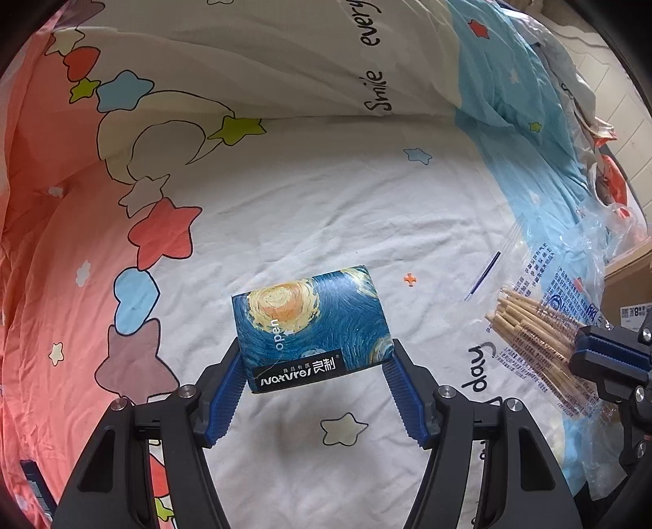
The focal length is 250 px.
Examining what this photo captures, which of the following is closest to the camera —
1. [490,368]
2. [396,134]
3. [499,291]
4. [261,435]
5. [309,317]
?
[309,317]

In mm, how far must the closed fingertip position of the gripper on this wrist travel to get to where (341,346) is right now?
36

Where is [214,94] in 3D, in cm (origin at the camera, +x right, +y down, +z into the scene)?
(-10.4, -18.9, 19.1)

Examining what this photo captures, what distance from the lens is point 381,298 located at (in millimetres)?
189

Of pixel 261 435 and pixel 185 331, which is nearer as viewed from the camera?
pixel 261 435

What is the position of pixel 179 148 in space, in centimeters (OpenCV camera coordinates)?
(-16.4, -15.5, 23.7)

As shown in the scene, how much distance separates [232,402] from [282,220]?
0.519ft

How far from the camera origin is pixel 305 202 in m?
0.216

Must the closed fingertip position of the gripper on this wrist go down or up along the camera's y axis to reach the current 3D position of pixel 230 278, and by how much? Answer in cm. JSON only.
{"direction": "up", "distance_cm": 3.4}

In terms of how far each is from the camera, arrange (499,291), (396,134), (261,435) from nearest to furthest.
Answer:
1. (261,435)
2. (499,291)
3. (396,134)

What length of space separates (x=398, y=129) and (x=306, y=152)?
0.412 feet

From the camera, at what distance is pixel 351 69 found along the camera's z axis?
0.616 ft

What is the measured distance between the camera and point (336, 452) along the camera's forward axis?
0.150m

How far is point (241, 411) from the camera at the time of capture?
0.157 metres

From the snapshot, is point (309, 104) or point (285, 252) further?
point (309, 104)

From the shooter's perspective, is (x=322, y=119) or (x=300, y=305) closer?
(x=300, y=305)

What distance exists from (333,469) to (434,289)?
6.46 inches

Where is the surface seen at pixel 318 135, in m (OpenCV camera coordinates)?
(0.002, -0.158, 0.247)

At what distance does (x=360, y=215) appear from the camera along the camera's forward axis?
214 mm

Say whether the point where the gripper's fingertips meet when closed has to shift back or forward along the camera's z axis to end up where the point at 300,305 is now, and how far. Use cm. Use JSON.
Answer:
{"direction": "back", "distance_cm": 2.8}

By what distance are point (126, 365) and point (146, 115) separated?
25.8cm

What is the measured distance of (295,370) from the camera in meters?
0.094

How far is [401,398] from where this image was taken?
0.086m

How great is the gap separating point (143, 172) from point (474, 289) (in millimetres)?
375

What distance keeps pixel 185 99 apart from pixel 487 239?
0.348 metres

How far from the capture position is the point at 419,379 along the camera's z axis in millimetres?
82

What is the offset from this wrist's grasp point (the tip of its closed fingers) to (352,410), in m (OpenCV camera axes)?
(0.026, 0.060, 0.031)
